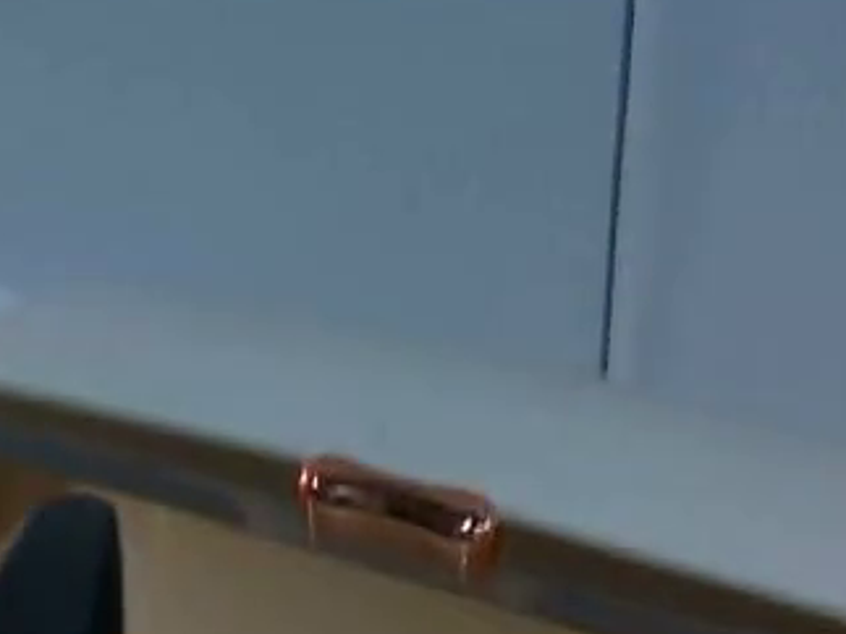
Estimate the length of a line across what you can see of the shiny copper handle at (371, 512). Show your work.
Physical size: about 4.7 cm
Edge pixels: (299, 494), (495, 543)
Size in the image = sqrt((495 - 299)^2 + (543 - 494)^2) = 202 px
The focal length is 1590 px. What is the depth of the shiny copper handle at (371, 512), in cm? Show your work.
Distance = focal length * physical size / size in the image = 1590 * 4.7 / 202 = 37.0 cm
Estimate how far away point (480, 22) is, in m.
0.596
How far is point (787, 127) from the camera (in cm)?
55.2
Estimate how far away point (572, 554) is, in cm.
34.5
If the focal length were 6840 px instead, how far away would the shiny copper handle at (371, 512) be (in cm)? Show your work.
Distance = focal length * physical size / size in the image = 6840 * 4.7 / 202 = 159.1 cm
